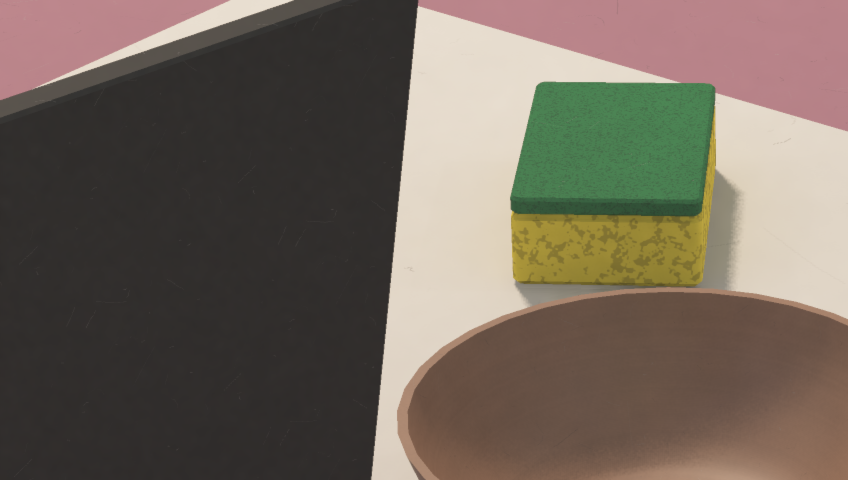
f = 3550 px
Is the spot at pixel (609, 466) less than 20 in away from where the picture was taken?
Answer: No
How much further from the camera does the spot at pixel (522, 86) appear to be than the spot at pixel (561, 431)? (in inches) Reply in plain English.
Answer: The difference in camera distance, the spot at pixel (522, 86) minus the spot at pixel (561, 431), is 10.5 in.
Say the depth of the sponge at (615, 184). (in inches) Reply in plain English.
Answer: The sponge at (615, 184) lies at roughly 45.4 in from the camera.
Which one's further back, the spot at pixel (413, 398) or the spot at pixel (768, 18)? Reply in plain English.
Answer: Of the spot at pixel (413, 398) and the spot at pixel (768, 18), the one sitting further away is the spot at pixel (768, 18).
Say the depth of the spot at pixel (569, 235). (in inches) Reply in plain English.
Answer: The z-distance from the camera to the spot at pixel (569, 235) is 45.3 in.
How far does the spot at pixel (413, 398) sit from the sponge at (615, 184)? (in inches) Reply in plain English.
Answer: A string stretched from the sponge at (615, 184) to the spot at pixel (413, 398) would measure 7.0 in.
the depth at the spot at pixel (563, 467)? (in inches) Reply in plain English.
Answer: The distance from the camera to the spot at pixel (563, 467) is 40.8 in.
